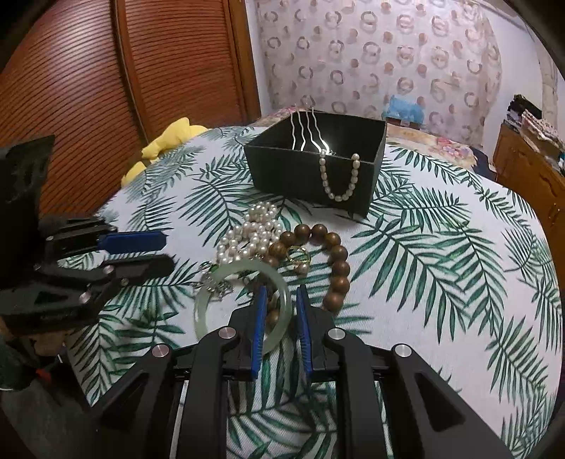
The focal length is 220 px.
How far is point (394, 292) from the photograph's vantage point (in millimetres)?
140

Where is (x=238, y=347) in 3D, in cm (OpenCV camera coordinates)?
(-1.6, 4.2, 7.4)

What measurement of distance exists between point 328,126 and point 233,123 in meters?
1.181

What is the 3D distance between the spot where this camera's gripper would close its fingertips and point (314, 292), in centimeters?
3.1

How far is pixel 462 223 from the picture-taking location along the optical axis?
17.0 cm

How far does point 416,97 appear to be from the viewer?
133.4 cm

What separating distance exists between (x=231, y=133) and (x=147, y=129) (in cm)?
66.3

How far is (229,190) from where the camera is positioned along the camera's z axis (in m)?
0.253

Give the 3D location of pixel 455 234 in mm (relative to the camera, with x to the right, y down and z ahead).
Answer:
(170, -3, 162)

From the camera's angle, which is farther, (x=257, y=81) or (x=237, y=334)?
(x=257, y=81)

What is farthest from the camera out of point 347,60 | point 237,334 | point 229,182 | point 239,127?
point 347,60

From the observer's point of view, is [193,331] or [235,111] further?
[235,111]

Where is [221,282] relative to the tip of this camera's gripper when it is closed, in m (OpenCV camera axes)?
(-0.048, -0.002, 0.033)

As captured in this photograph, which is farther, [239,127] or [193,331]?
[239,127]

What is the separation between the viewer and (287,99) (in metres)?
1.960

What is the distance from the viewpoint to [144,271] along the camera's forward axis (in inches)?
4.78

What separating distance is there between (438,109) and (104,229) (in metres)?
2.199

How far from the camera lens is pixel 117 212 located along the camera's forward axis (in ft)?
0.884

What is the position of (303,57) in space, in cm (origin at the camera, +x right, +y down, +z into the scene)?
(21.4, -172.3, 153.8)

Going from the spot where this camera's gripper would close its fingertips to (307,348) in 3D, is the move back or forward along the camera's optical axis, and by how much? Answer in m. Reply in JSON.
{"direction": "back", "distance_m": 0.054}

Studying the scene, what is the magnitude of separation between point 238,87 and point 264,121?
30.7 cm

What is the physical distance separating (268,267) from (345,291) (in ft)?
0.180

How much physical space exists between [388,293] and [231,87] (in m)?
1.407

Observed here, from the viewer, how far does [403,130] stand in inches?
41.70

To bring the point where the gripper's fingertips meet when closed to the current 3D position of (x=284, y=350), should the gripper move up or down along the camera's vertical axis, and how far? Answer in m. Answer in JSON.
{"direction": "down", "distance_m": 0.035}

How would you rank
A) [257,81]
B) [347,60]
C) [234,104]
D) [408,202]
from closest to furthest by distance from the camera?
[408,202] → [234,104] → [347,60] → [257,81]

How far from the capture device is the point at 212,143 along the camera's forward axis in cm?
38.3
